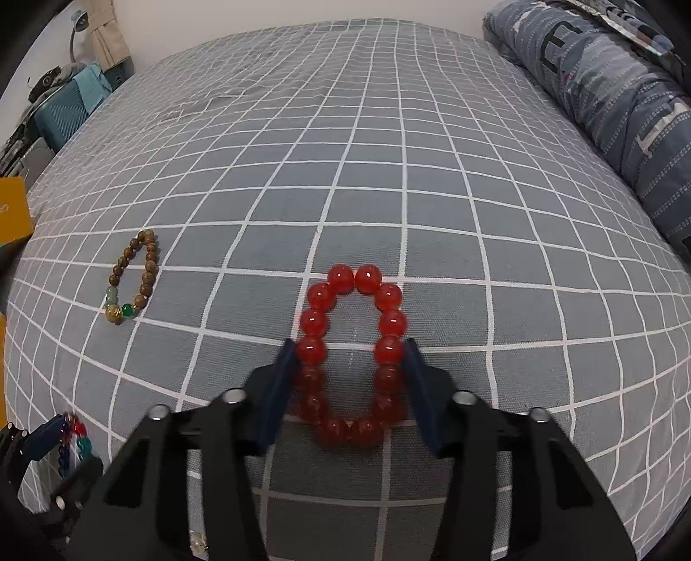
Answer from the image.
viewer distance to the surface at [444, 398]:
7.4 centimeters.
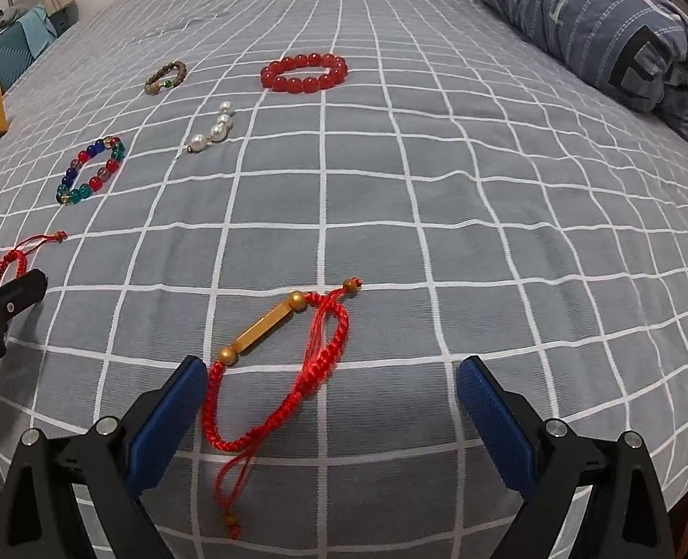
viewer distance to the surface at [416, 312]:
13.3 centimeters.
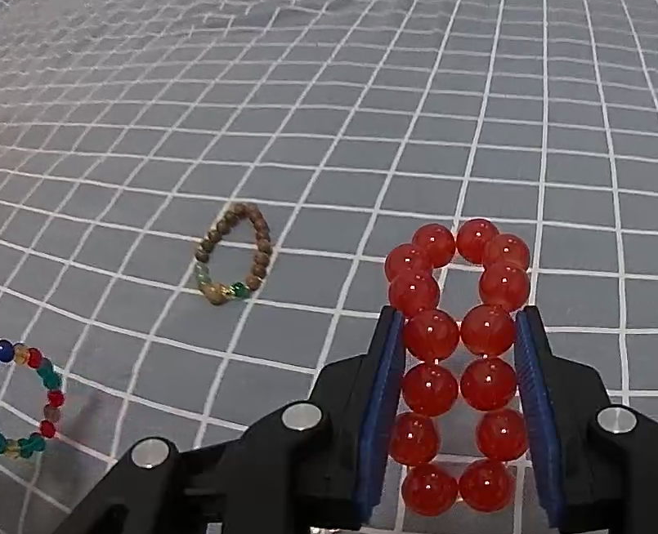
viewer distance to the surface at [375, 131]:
36.3 centimeters.
